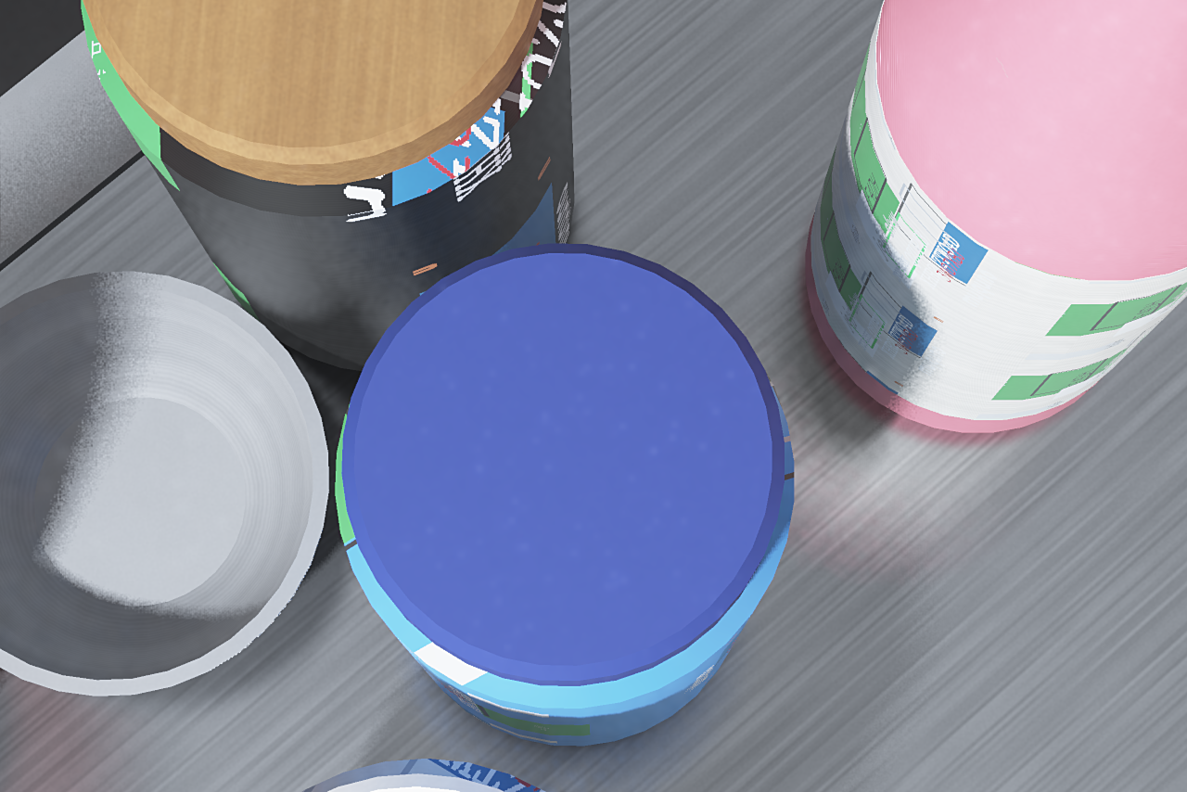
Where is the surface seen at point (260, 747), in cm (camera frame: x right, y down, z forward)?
(-6.6, 6.9, 48.9)

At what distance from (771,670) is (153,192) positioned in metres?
0.160

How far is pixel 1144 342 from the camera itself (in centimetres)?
50.5

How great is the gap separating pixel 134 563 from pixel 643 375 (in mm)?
169

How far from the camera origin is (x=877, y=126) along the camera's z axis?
0.384m

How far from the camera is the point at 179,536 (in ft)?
1.618

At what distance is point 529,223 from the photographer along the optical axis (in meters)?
0.442

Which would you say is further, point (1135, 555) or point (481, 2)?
point (1135, 555)

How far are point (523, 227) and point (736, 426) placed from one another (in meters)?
0.094

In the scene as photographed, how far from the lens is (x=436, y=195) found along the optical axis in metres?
0.383

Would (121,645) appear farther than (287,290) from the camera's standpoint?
Yes

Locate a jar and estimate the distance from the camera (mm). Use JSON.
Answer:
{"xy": [565, 489], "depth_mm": 357}

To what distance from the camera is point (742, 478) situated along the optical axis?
1.174 feet

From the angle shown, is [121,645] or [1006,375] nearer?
[1006,375]

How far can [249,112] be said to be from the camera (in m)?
0.361

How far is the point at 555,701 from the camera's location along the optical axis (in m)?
0.371

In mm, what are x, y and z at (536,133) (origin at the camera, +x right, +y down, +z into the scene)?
(-9, -43, 400)
